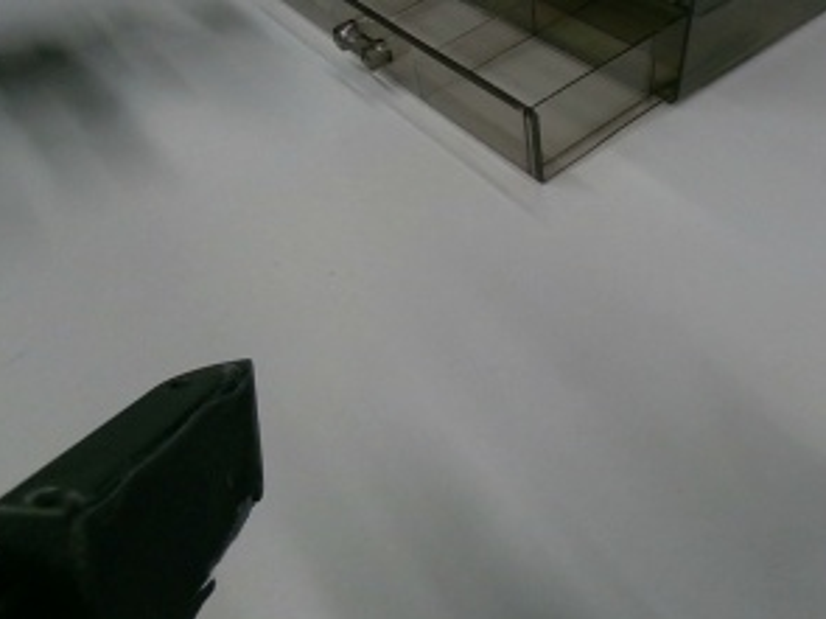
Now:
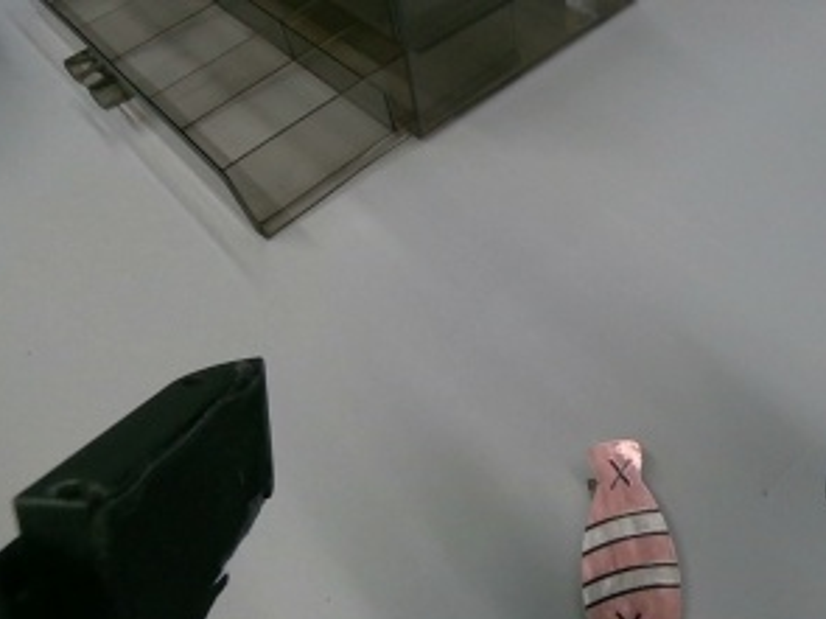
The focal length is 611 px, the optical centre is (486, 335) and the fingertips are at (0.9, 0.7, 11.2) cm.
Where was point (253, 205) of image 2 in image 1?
[541, 148]
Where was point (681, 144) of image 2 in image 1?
out of view
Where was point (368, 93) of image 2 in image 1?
[633, 58]
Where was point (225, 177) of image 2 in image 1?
[532, 115]
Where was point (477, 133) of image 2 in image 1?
[725, 101]
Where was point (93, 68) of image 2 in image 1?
[358, 35]
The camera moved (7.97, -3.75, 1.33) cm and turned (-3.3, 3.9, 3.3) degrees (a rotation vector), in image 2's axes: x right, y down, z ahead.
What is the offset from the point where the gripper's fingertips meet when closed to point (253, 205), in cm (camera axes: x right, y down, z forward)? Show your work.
Match in image 1: (541, 148)
Lens distortion: small
Without the rotation = (541, 148) rotated by (3.3, -3.9, -3.3) degrees = (488, 108)
Shift in x = 488 − 253 = 235 px
Pixels from centre = 488 − 486 = 2 px
Depth = (focal length × move right − pixels from centre × move ahead) / shift = (611 × 7.97 − 2 × 1.33) / 235 = (4869.67 − 2.66) / 235 = 4867.01 / 235 = 20.7 cm
Right of the camera = (x − centre x) × depth / focal length = (253 − 486) × 20.7 / 611 = -7.9 cm
Down from the camera = (y − centre y) × depth / focal length = (205 − 335) × 20.7 / 611 = -4.4 cm
Offset = (right, down, depth) − fingertips = (-7.9, -4.4, 20.7) − (0.9, 0.7, 11.2) = (-8.8, -5.1, 9.5) cm
Between the fingers? no
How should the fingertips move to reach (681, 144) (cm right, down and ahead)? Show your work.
Match in image 1: out of view, so can't triangulate
Depth by eye ≈ 22.7 cm
Right of the camera = (x − centre x) × depth / focal length = (681 − 486) × 22.7 / 611 = 7.2 cm
Down from the camera = (y − centre y) × depth / focal length = (144 − 335) × 22.7 / 611 = -7.1 cm
Offset = (right, down, depth) − fingertips = (7.2, -7.1, 22.7) − (0.9, 0.7, 11.2) = (6.3, -7.8, 11.5) cm
Between the fingers? no
